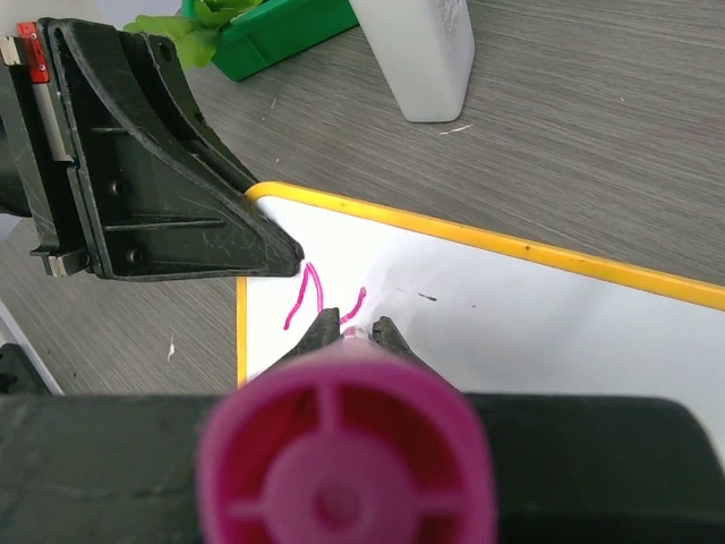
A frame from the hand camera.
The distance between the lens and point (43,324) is 44.9 cm.
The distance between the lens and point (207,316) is 37.1 cm.
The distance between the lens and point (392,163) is 35.1 cm.
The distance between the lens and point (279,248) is 18.4 cm.
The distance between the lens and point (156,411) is 4.0 cm.
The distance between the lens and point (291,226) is 19.0 cm.
